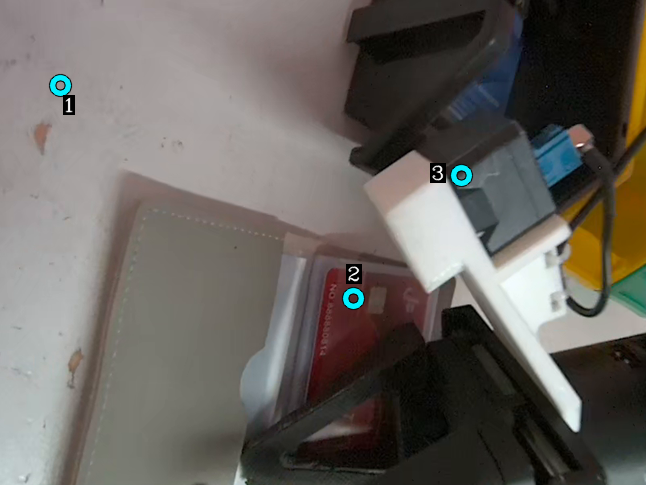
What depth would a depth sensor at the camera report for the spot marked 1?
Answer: 0.160 meters
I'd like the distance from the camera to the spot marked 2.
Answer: 0.229 meters
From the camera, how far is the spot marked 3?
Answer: 0.143 meters
